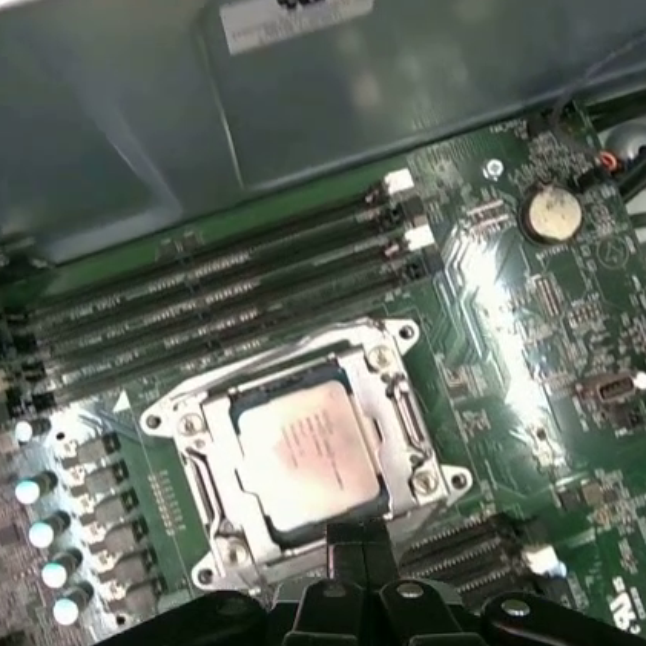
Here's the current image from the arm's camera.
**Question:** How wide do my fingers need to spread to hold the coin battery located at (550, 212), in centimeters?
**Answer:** 2.4 centimeters

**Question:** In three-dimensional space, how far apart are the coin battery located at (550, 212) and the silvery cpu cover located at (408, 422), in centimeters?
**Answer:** 9.2 centimeters

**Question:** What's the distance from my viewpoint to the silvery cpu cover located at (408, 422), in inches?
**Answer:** 8.3 inches

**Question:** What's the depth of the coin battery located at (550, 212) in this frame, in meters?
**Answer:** 0.221 meters

